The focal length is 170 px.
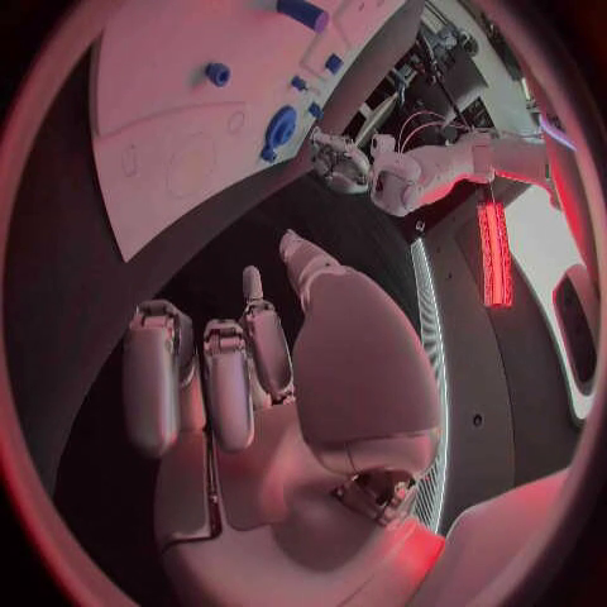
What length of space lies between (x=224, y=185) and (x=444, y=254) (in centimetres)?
259.5

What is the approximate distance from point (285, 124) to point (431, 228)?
119.44 inches

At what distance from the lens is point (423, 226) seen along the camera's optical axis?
2.214 metres

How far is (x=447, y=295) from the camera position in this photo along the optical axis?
4.921 feet

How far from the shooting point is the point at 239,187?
0.277 m

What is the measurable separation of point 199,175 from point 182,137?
56mm

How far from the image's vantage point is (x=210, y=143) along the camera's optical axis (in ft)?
0.437

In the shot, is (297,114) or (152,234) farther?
(297,114)

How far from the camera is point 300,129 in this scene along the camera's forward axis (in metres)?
0.284

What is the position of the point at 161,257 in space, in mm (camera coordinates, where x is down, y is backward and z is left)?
(-53, -190, 194)

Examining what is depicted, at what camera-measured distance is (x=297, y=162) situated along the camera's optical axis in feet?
1.461

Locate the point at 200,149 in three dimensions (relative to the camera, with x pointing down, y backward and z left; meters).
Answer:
(-0.124, -0.128, 0.099)

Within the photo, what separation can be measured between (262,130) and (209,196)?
0.107 meters

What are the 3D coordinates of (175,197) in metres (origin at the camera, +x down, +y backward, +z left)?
(-0.092, -0.142, 0.134)

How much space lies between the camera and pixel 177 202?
0.494 ft

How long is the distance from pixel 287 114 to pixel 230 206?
0.174m

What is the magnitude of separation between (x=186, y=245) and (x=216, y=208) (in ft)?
0.240

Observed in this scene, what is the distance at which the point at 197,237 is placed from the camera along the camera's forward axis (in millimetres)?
258

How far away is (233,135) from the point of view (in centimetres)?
15.4
